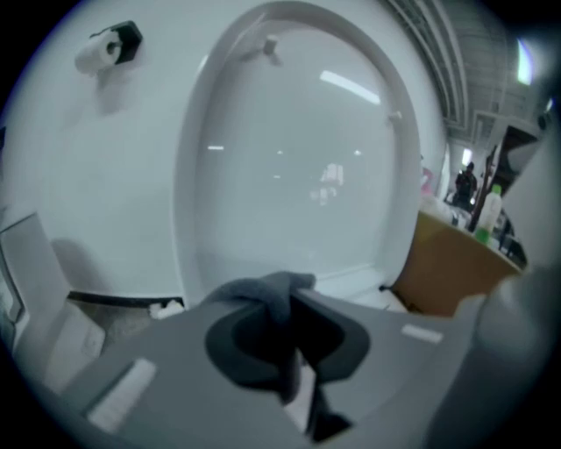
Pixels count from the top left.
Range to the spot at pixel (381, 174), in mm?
Somewhere near 203 mm.

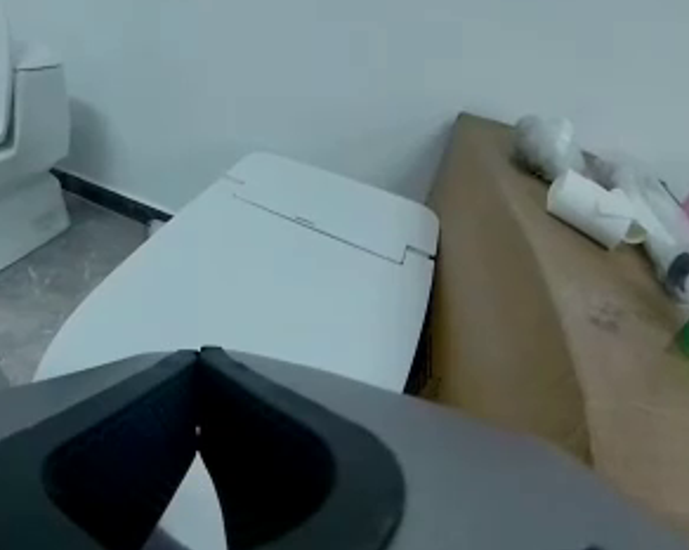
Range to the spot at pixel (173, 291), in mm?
Somewhere near 412 mm.

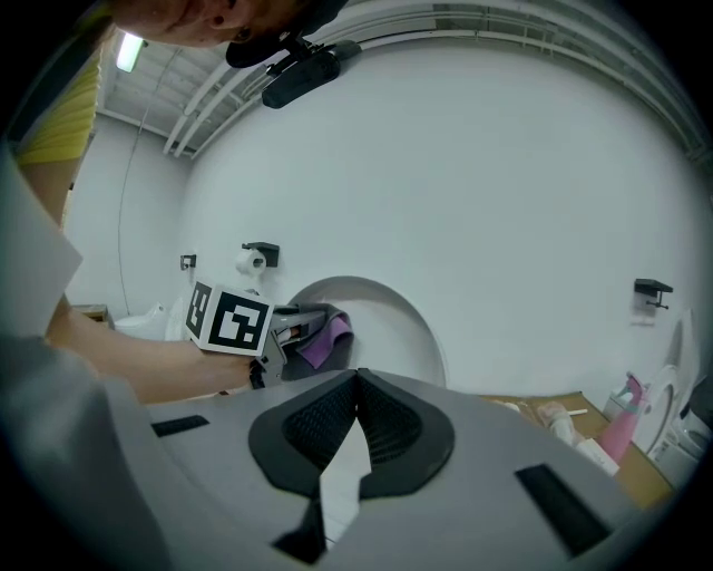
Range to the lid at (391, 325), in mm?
Somewhere near 248 mm.

